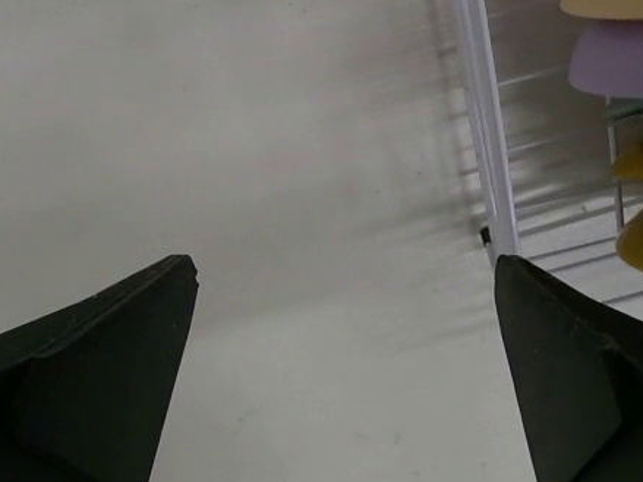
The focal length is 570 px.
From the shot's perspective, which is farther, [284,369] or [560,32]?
[284,369]

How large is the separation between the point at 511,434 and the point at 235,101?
26.4 cm

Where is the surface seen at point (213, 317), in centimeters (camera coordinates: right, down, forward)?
(-5.7, 4.0, 31.3)

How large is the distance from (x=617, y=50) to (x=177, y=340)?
13.9cm

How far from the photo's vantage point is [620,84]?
5.75 inches

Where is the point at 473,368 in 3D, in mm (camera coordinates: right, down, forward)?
(90, 75, 336)

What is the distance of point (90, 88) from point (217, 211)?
79 millimetres

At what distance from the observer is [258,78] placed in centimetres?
25.7

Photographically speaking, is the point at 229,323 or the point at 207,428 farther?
the point at 207,428

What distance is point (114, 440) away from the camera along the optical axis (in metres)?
0.110

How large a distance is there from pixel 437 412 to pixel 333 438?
0.065m

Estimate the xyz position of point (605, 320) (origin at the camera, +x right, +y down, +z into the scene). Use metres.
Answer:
(0.048, 0.013, 0.094)

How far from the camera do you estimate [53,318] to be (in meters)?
0.105

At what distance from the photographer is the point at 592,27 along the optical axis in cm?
16.5

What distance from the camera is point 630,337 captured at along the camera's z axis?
0.283ft

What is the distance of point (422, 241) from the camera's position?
0.297 meters

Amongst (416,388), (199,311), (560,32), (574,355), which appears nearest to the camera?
(574,355)

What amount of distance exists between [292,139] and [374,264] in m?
0.080

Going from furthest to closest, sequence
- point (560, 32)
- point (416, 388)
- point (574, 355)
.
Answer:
point (416, 388)
point (560, 32)
point (574, 355)

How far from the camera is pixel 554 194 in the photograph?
288 millimetres

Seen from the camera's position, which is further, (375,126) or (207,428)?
(207,428)

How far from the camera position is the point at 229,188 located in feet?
0.920

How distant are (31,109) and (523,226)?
243 mm
